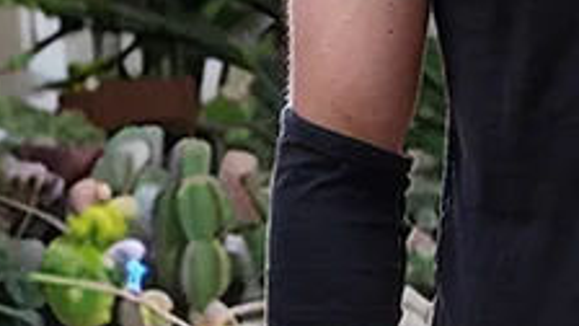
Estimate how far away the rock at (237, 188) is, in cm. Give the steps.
Opposite edges: (238, 149), (240, 226)
Real size ≈ 17.3 cm
Apparent size = √((240 − 238)² + (226 − 149)²) = 77 px
Focal length ≈ 2590 px
Distance from the camera = focal length × real size ÷ apparent size = 2590 × 17.3 ÷ 77 = 581.9 cm
